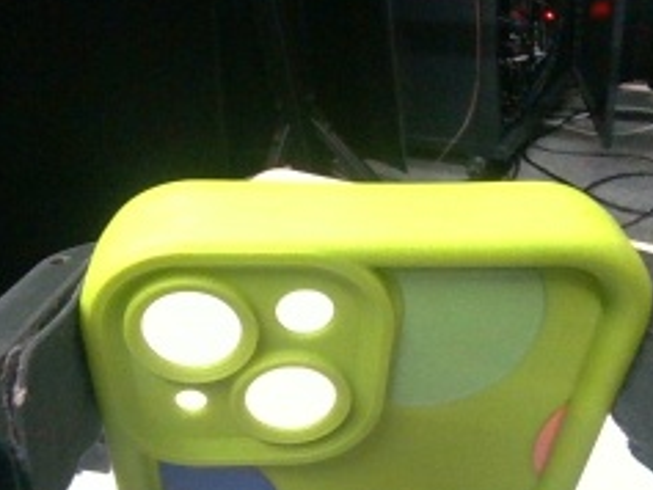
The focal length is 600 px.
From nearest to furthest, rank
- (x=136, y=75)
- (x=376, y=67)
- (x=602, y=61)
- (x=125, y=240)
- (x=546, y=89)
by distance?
(x=125, y=240)
(x=136, y=75)
(x=376, y=67)
(x=602, y=61)
(x=546, y=89)

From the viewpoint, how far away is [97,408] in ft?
0.274

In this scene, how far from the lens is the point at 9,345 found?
6.4 centimetres

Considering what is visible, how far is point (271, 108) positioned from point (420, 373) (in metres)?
1.600

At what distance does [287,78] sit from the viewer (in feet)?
5.005

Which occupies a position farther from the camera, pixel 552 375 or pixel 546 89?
pixel 546 89

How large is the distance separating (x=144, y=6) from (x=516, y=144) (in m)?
1.097

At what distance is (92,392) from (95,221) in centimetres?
126.2

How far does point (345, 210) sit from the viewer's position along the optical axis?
0.078 m

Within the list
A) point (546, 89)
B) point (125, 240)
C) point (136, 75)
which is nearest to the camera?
point (125, 240)

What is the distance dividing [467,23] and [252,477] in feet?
4.891

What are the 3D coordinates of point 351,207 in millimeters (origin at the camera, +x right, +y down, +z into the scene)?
(3, -5, 78)

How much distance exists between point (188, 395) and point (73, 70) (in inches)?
47.62

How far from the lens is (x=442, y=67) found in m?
1.528

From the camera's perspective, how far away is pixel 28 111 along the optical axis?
42.26 inches

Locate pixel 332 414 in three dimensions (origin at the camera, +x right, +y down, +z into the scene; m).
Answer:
(0.001, 0.023, 0.082)

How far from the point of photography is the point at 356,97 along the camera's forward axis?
1532 mm

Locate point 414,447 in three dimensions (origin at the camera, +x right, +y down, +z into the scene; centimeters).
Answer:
(1.3, 3.0, 8.9)

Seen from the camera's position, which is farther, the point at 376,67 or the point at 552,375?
the point at 376,67

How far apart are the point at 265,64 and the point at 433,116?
47.7 cm

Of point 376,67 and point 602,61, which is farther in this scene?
point 602,61

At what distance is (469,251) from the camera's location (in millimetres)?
74

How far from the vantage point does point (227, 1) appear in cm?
141.8
